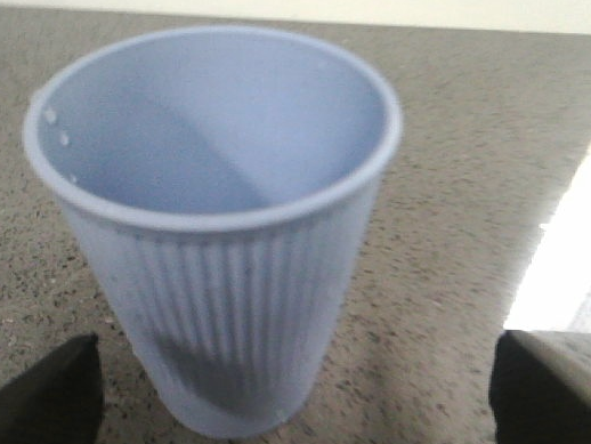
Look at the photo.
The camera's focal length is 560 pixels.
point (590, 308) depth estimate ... 8.9 in
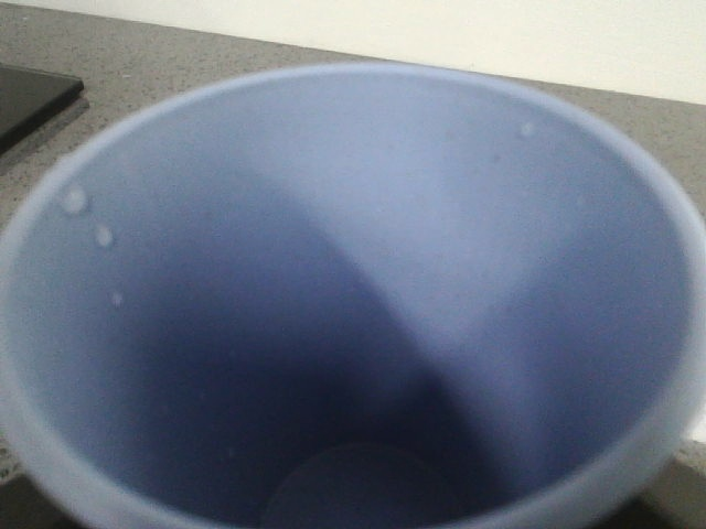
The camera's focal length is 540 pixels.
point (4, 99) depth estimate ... 11.4 in
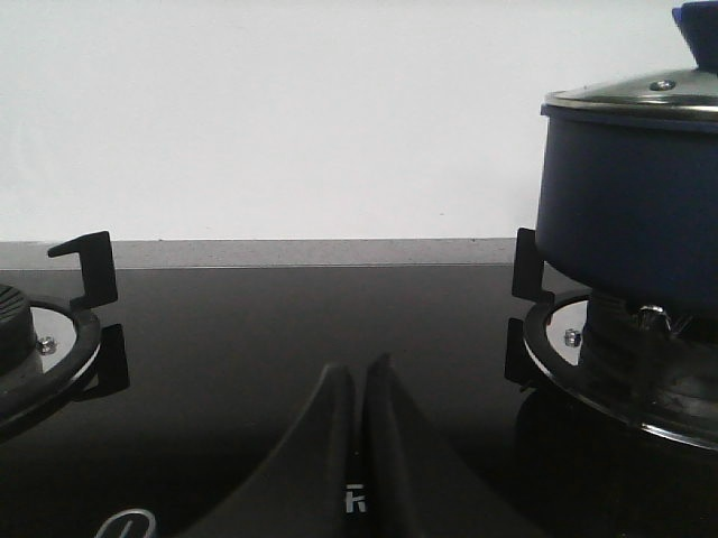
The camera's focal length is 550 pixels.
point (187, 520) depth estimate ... 8.8 in
